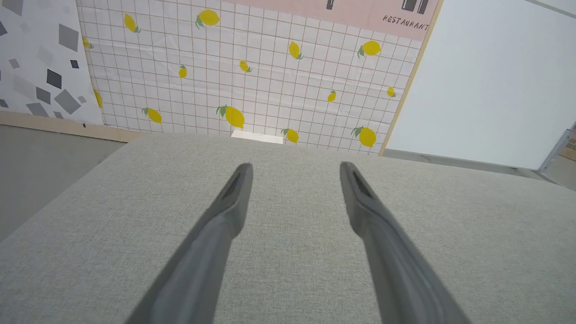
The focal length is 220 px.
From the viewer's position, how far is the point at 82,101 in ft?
2.986

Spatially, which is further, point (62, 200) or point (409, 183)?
point (409, 183)

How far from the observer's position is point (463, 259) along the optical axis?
0.832ft

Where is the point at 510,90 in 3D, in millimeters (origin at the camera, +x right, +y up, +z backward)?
(1133, 319, -1059)

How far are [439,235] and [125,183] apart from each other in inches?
16.95

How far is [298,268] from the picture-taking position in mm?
219

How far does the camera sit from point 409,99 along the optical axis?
1080 millimetres

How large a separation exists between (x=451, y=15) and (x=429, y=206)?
100.8cm

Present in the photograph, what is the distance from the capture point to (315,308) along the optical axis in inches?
7.43

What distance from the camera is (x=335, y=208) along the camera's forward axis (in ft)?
0.982

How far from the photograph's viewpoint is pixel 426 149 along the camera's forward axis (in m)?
1.226

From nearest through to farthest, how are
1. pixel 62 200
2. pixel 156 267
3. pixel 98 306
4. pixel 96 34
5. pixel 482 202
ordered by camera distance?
pixel 98 306 → pixel 156 267 → pixel 62 200 → pixel 482 202 → pixel 96 34

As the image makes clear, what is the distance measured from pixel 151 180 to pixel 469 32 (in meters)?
1.314

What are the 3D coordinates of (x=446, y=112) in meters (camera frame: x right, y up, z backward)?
(0.827, 0.213, -1.119)

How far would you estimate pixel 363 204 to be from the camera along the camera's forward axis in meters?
0.088

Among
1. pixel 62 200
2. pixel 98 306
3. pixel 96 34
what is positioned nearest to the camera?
pixel 98 306

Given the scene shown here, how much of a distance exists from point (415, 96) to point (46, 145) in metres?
1.735

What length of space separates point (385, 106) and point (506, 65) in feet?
2.239

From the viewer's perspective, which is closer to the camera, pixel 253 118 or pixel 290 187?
pixel 290 187

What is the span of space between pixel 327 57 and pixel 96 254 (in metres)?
0.848

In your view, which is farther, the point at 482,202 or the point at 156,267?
the point at 482,202

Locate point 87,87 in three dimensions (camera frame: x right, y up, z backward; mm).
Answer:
(-824, 276, -879)

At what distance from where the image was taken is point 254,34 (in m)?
0.788
